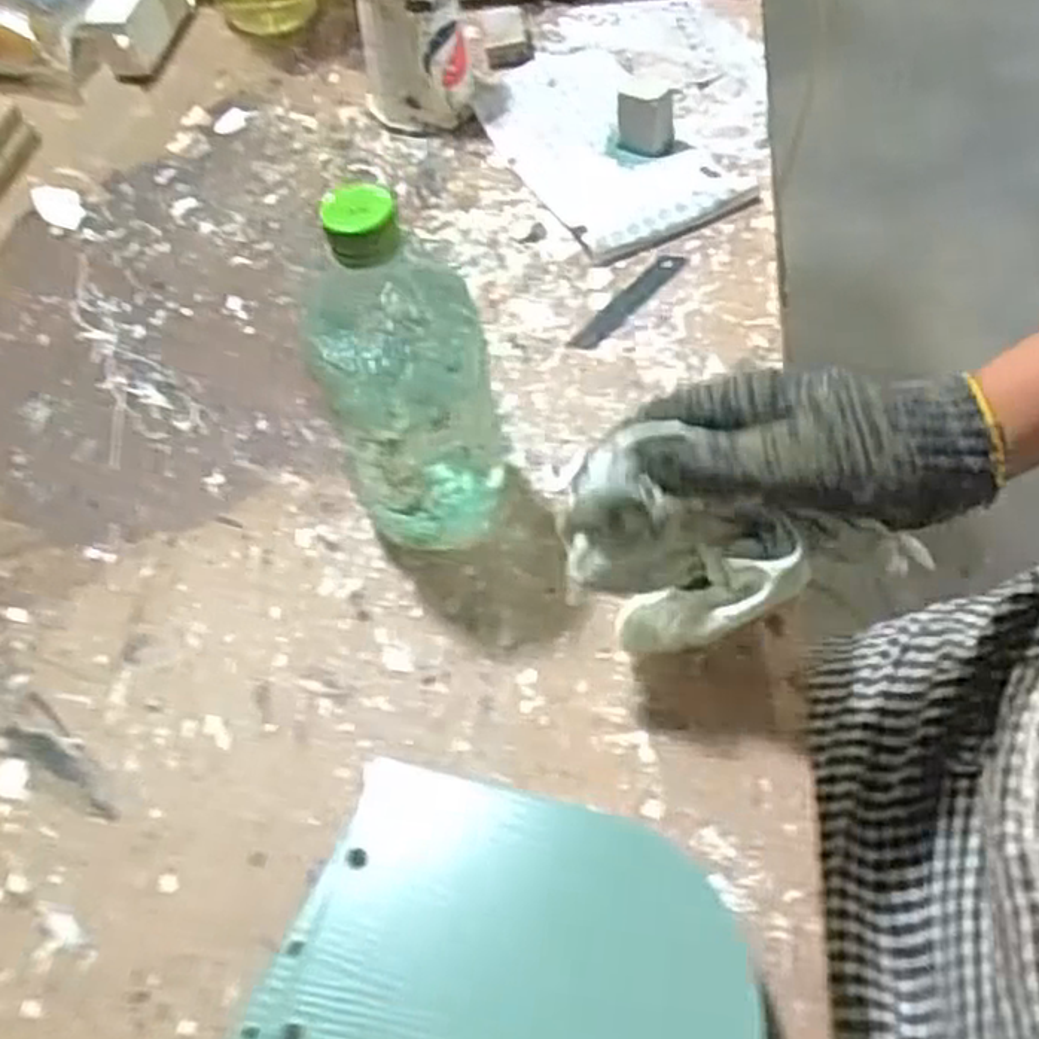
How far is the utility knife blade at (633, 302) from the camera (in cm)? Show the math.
Edge pixels: (576, 349), (678, 256)
Physical size ≈ 8.6 cm
Size in pixels = √((678 − 576)² + (349 − 256)²) = 138 px
Focal length ≈ 1060 px
Distance = focal length × physical size / size in pixels = 1060 × 8.6 / 138 = 66.1 cm
